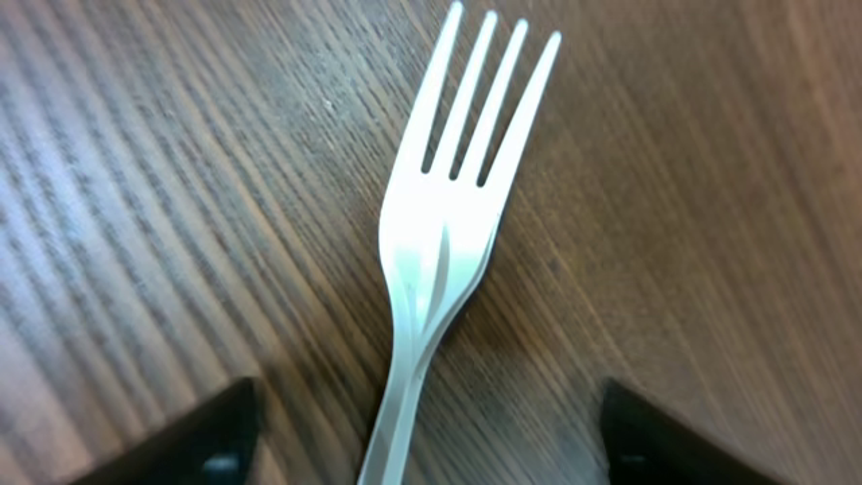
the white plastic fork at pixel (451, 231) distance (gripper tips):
38 mm.
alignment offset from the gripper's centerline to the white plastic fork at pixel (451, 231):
6 mm to the right / 29 mm up.
